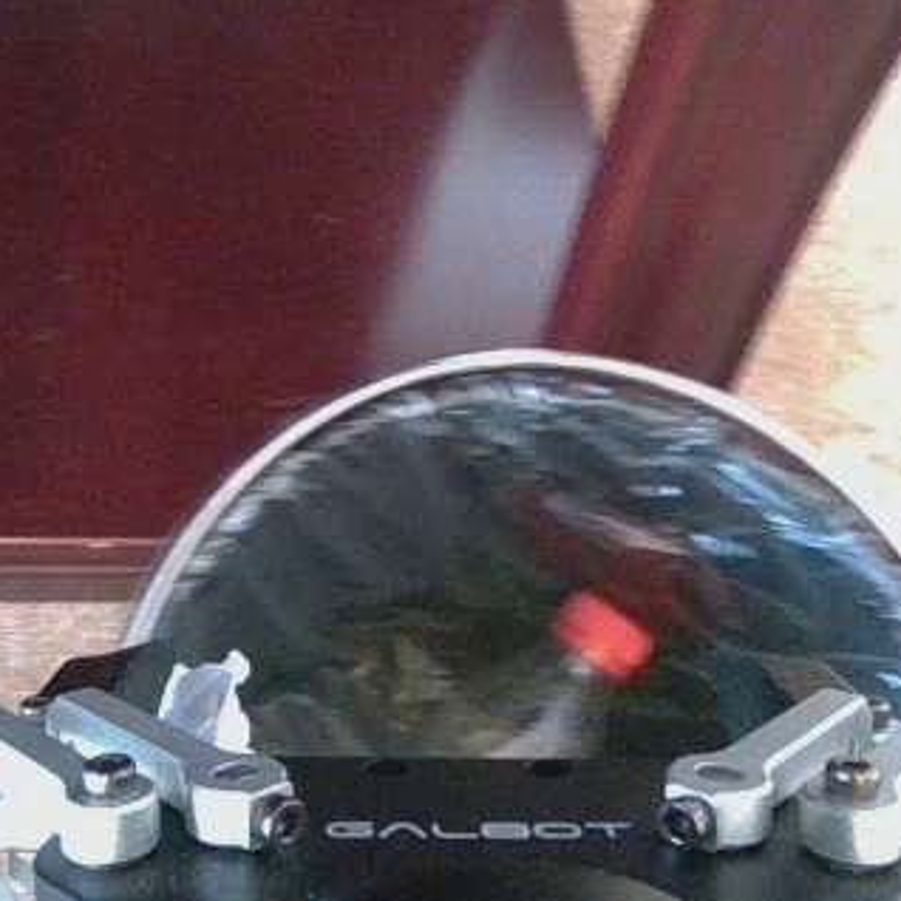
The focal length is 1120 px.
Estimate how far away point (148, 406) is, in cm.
49.5
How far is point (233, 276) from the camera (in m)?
0.532
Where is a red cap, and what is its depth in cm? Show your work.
Position in the image: (604, 630)
Edge pixels: (564, 602), (639, 667)
Apparent size = √((639 − 564)² + (667 − 602)²) = 99 px
True size ≈ 3.7 cm
Distance = focal length × true size / apparent size = 1120 × 3.7 / 99 = 41.9 cm
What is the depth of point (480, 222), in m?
0.572
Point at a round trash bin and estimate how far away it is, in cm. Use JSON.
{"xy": [344, 440], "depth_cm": 29.0}
